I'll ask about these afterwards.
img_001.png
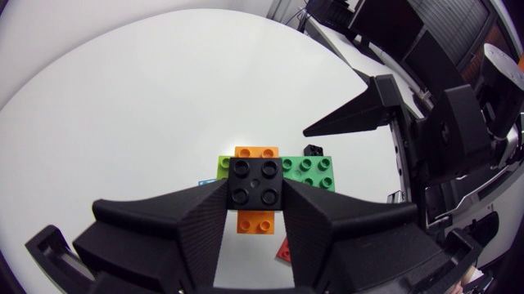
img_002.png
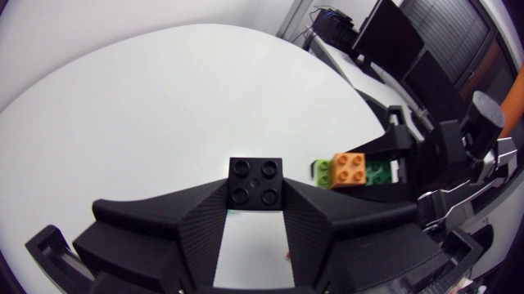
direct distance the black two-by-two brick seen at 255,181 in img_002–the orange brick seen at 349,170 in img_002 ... 10.6 centimetres
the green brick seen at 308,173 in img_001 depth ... 14.1 centimetres
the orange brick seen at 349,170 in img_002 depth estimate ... 15.8 centimetres
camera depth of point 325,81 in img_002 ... 66.7 centimetres
